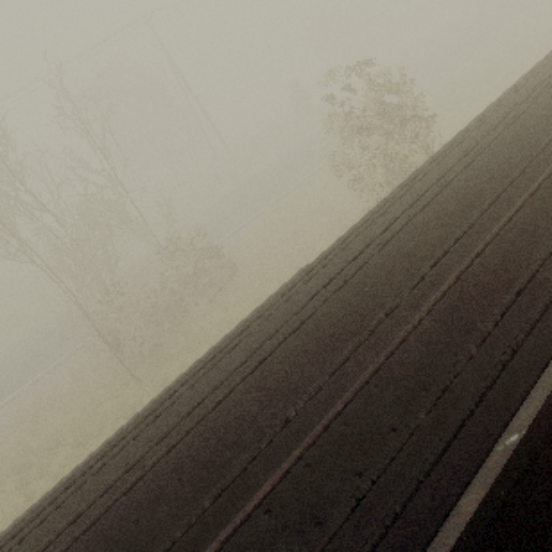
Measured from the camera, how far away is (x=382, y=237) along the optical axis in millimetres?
5809

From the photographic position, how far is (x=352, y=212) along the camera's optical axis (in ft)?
72.2

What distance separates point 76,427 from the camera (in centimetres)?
1918

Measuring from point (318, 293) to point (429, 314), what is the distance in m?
1.45

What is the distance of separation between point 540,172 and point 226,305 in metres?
16.8

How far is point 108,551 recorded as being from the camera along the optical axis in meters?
4.10

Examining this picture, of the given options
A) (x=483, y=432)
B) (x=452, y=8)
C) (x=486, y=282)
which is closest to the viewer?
(x=483, y=432)

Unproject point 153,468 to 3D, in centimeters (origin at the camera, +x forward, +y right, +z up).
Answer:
(461, -84, -134)

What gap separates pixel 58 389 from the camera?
71.7 feet

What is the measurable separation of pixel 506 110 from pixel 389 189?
9309 mm

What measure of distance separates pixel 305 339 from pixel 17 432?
1874cm

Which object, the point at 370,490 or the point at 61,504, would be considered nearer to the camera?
the point at 370,490

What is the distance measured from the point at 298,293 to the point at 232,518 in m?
2.61

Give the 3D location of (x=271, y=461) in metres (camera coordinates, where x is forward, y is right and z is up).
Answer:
(3.96, 0.01, -1.15)

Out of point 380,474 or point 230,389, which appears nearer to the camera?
point 380,474

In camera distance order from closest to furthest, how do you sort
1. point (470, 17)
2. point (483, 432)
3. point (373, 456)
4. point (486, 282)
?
point (483, 432) → point (373, 456) → point (486, 282) → point (470, 17)

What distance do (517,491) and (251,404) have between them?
194cm

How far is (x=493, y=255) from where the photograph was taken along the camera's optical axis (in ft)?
14.8

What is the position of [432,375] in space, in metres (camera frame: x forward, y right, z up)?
(3.87, 1.06, -0.64)

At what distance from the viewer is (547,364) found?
3.54 metres

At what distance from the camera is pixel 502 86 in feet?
80.2

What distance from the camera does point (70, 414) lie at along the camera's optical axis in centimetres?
2083

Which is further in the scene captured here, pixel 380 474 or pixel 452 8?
pixel 452 8
